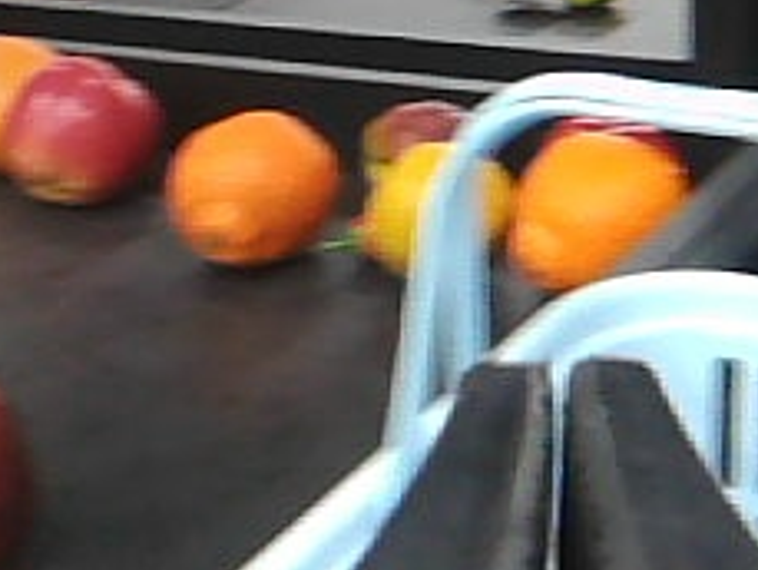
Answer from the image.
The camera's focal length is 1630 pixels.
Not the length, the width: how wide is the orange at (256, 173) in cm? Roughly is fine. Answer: 10 centimetres.
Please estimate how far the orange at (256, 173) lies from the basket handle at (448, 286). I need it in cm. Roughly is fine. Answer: 52 centimetres.
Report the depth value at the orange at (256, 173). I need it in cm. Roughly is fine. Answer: 93 centimetres.
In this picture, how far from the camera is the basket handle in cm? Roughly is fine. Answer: 43 centimetres.
